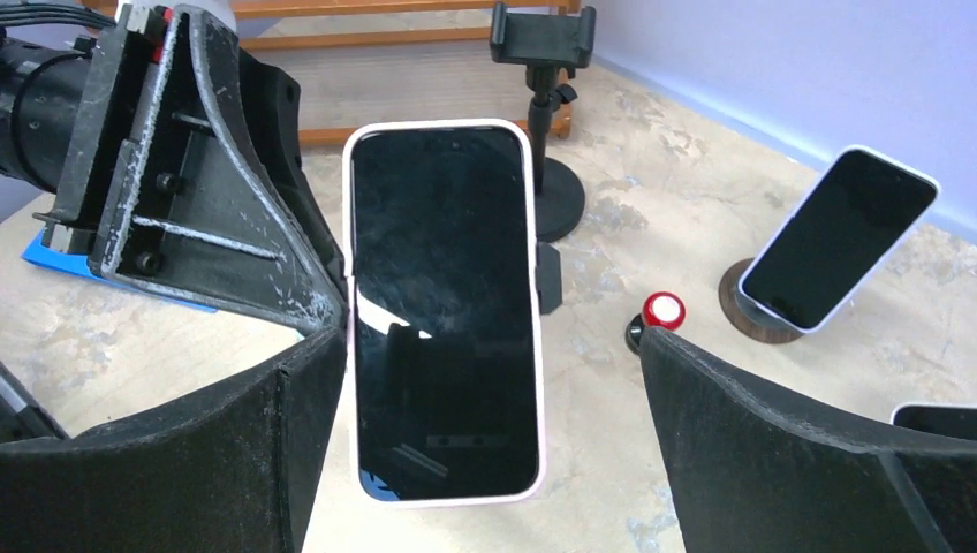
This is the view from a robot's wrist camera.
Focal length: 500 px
Q: If a tool must reach the red-capped knob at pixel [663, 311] from the side facing the phone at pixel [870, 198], is that left or right, from the camera's view?
A: right
Q: If the red-capped knob drifted to the left in the image and the phone didn't move, would the two get closer horizontally?
A: no
Q: If the picture loses rows of pixels from its top, does the red-capped knob outlast the phone?
A: yes
